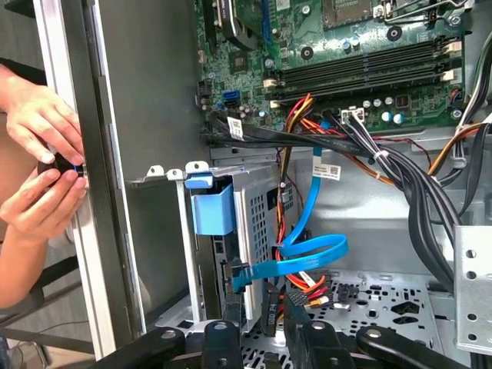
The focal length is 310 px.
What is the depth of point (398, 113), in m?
0.260
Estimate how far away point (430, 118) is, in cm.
25.4
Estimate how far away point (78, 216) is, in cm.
49.8
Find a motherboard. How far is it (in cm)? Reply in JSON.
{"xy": [385, 58], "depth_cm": 25.6}
